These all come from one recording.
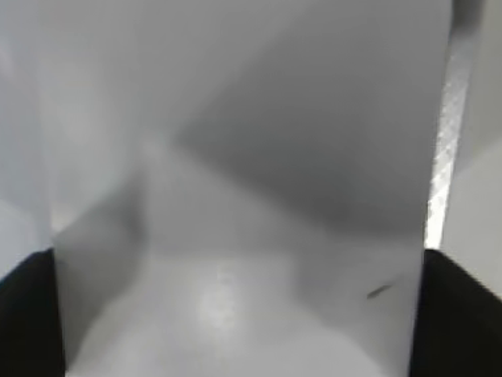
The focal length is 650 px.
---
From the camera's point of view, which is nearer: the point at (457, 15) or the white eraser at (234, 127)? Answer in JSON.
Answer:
{"value": "white eraser at (234, 127)"}
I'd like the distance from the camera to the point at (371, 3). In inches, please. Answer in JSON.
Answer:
{"value_in": 3.5}
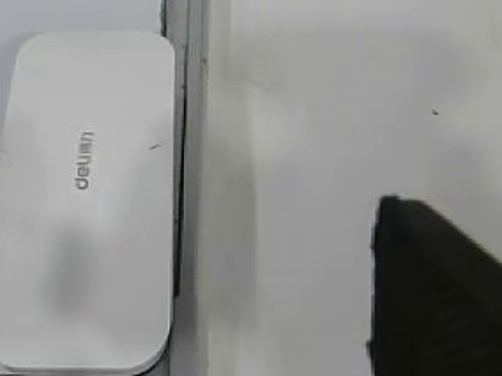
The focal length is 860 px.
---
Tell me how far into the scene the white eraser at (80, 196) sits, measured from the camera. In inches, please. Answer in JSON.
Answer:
{"value_in": 10.8}
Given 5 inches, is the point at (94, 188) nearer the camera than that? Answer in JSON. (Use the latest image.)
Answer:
{"value": false}
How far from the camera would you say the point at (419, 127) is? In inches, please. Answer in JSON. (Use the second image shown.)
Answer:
{"value_in": 13.4}
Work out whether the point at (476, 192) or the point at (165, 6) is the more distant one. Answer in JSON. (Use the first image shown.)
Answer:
{"value": "point at (476, 192)"}
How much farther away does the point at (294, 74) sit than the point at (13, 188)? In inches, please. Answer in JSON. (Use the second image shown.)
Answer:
{"value_in": 2.7}
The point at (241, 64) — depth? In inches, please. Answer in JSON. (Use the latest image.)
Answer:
{"value_in": 13.6}
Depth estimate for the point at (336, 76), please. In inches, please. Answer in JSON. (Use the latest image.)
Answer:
{"value_in": 13.6}
